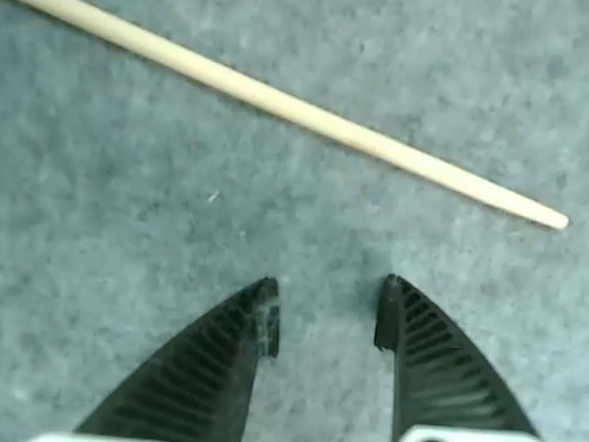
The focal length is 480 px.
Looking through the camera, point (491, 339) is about 157 millimetres away.
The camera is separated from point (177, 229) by 149 millimetres.
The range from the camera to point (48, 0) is 133 millimetres.
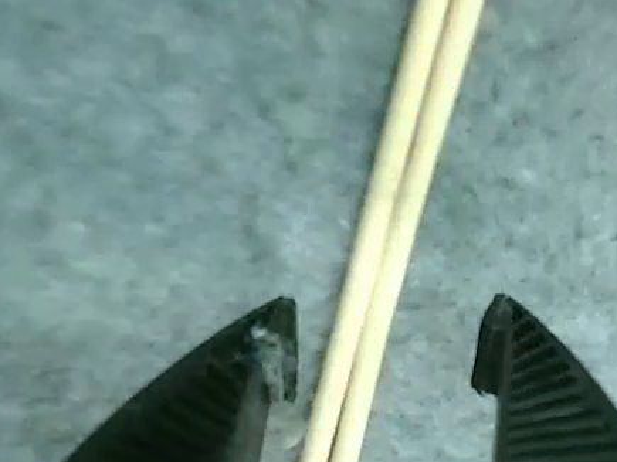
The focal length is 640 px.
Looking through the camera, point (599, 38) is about 137 millimetres away.
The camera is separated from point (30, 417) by 160 millimetres.
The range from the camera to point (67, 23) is 132 millimetres.
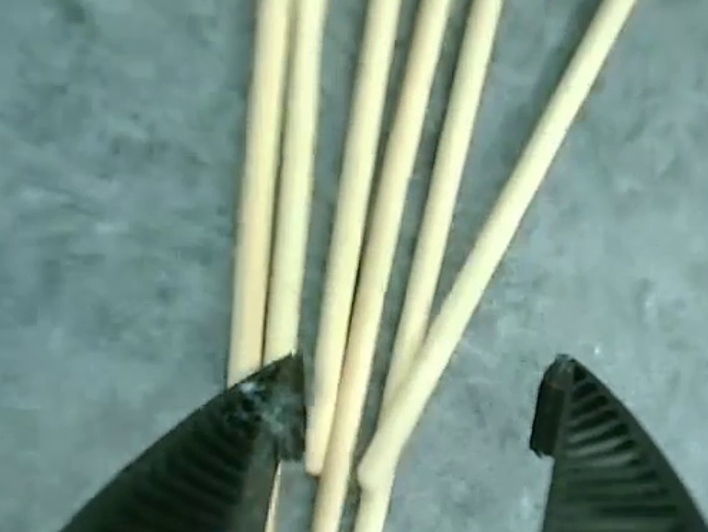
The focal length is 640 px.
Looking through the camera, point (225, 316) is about 140 millimetres away.
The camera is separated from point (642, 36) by 148 millimetres.
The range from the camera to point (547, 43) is 144 millimetres.
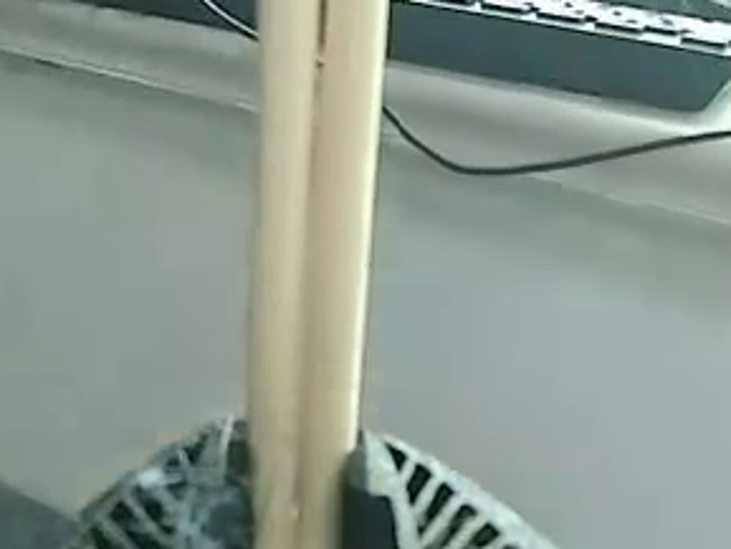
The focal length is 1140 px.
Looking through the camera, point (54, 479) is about 616 millimetres away.
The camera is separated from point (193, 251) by 525 millimetres.
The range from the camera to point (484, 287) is 444 millimetres.
